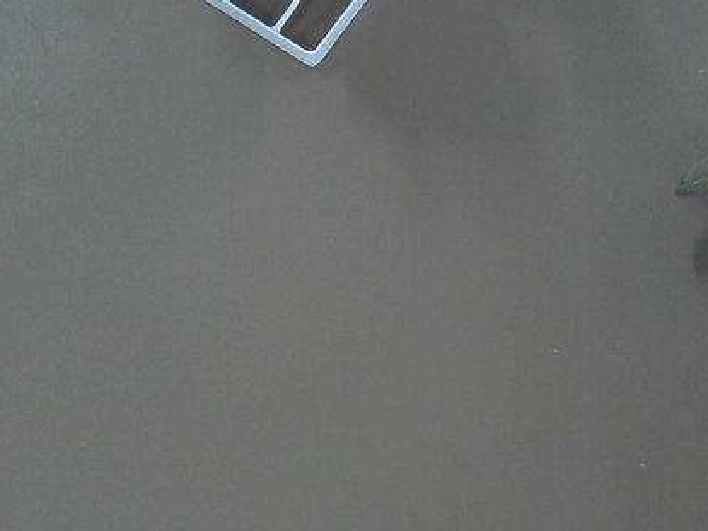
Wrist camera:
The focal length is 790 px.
1. Tell me how far into the scene the spot at [52, 345] sits, measured from the camera.
The camera is 40.5cm from the spot at [52, 345].
2. Any idea how far the spot at [483, 441] is from the spot at [46, 439]?
That's roughly 21.3cm.
3. Find the real distance, not the image one, between the spot at [208, 36] and the spot at [154, 371].
Just about 18.5cm.
4. Has the spot at [46, 439] got more than 50cm of space between it and the camera? Write 1 for yes and 0 for no.
0
5. Find the distance between the spot at [191, 135] and the spot at [202, 449].
Approximately 16.4cm.
6. Range to the spot at [202, 449]?
About 39.1cm from the camera.
7. Estimate how far from the lens the spot at [483, 441] is.
Around 38.9cm.
8. Estimate the camera's range to the spot at [191, 135].
Approximately 42.9cm.
